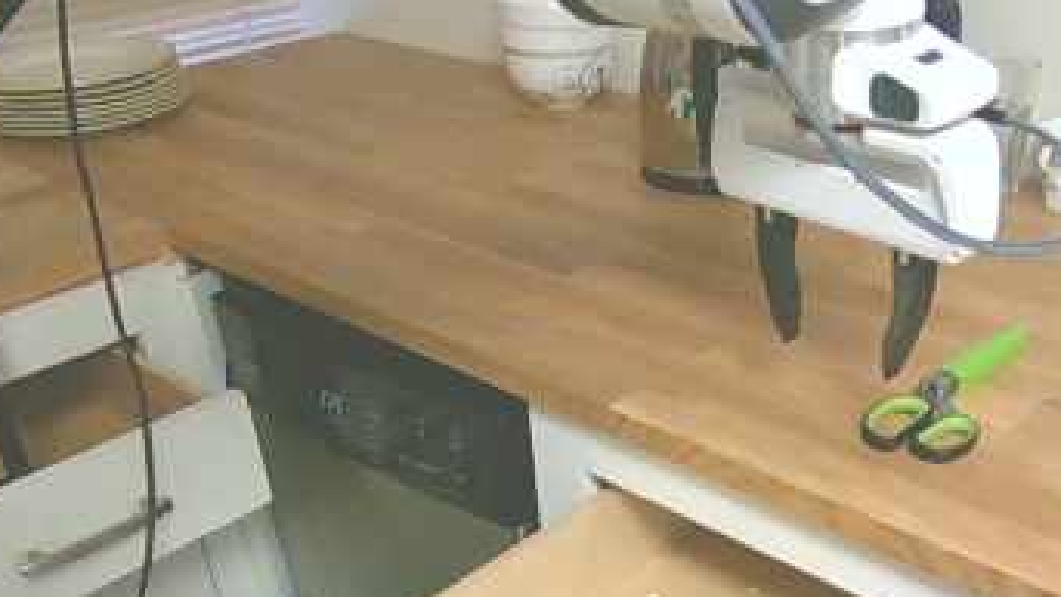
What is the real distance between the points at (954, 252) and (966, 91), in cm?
8.7
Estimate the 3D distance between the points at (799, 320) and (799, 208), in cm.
9.4
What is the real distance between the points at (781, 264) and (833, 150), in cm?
9.9
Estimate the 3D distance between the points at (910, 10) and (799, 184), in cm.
12.5
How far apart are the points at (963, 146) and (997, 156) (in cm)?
2.9
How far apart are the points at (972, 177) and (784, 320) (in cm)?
19.0
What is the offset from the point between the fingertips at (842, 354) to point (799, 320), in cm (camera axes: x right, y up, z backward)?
-2.7, 2.5, -1.8
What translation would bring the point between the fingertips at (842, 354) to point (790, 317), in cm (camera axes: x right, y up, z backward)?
-3.4, 2.6, -0.9
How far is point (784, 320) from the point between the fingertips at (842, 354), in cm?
4.6
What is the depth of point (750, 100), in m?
0.730
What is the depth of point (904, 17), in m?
0.642
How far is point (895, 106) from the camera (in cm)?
63.8
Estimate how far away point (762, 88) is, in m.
0.723
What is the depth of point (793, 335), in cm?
81.3
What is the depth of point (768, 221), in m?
0.774
